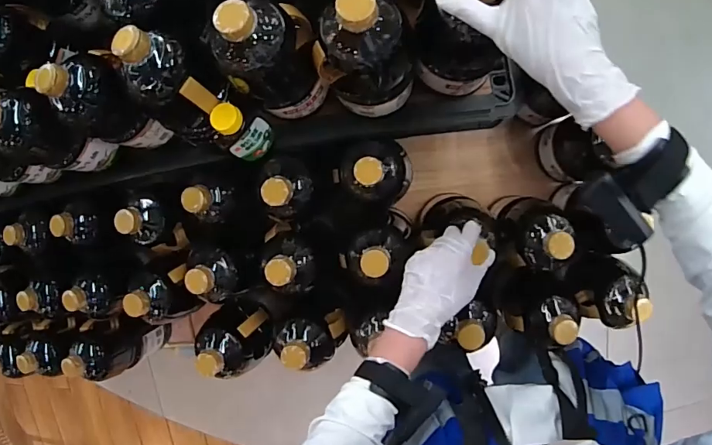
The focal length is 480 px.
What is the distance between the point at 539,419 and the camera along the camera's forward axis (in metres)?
0.416

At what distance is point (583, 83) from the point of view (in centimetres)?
31.0

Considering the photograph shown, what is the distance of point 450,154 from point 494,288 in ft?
0.813

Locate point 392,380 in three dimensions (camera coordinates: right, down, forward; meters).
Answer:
(0.035, 0.156, 0.451)

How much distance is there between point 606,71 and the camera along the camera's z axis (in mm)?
303

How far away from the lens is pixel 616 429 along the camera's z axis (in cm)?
39.4

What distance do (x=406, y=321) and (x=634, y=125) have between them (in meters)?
0.299

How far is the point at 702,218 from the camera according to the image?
0.915 ft

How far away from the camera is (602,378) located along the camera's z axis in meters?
0.458

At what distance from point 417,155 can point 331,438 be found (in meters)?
0.551

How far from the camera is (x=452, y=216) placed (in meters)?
0.624

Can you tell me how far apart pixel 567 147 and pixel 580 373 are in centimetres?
34.7

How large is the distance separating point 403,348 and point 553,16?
0.343 m

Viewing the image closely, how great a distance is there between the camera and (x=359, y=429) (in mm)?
414

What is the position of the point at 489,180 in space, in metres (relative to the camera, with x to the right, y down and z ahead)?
(0.235, -0.076, 0.812)

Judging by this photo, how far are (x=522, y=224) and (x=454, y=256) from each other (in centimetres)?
15.7

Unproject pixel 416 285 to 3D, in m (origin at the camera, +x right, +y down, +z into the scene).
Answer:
(0.066, 0.068, 0.515)

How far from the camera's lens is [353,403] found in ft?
1.432
